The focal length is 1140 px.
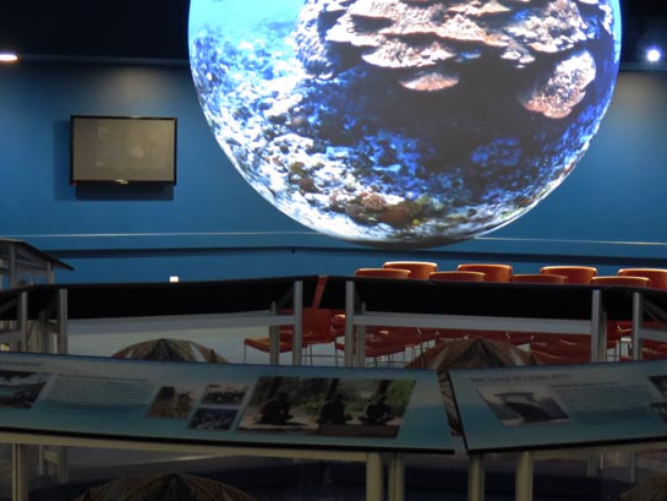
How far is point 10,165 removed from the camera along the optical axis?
40.1ft

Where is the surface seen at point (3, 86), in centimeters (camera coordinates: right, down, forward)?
(-346, -172, 1218)

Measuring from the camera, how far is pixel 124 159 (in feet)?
40.9

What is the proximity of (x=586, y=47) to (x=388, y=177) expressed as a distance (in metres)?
0.69

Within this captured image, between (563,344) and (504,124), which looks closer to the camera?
(504,124)

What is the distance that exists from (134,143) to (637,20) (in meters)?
5.42

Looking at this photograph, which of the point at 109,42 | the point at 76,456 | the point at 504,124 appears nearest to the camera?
the point at 504,124

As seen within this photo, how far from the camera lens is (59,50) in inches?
449

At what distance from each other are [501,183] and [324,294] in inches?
135

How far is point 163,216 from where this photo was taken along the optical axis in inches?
499

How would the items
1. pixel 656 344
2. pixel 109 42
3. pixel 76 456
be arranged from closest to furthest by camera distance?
pixel 76 456 < pixel 656 344 < pixel 109 42

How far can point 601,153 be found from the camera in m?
12.5

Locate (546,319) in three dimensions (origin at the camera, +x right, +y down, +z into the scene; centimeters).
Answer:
(111, 36, 593)

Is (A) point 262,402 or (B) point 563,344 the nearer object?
(A) point 262,402

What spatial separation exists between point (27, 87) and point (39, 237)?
1581mm

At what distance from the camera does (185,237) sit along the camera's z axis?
41.7 ft

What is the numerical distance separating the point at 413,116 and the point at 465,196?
0.28 m

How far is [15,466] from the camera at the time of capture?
4169 millimetres

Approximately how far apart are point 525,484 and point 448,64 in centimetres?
109

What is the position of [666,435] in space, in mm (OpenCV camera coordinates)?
(868, 482, 2949)

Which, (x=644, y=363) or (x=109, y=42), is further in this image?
(x=109, y=42)

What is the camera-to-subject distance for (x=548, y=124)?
10.0 feet

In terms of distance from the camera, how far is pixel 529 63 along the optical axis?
9.64 feet
